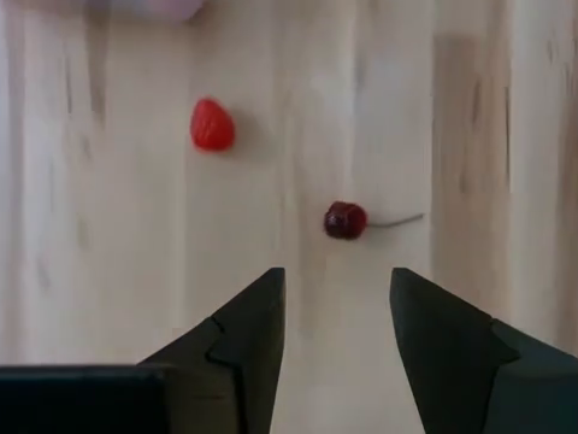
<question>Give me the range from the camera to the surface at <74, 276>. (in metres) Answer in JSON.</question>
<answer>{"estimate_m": 0.212}</answer>
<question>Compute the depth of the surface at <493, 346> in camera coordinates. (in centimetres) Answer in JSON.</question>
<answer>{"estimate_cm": 6.2}</answer>
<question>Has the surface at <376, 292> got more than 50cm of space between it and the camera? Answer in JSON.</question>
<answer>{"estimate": false}</answer>
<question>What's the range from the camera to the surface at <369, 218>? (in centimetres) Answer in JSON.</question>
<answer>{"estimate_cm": 20.8}</answer>
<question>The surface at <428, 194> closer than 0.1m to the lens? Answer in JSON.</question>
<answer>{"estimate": false}</answer>
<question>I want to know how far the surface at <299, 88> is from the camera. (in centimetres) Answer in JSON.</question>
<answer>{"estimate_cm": 21.0}</answer>
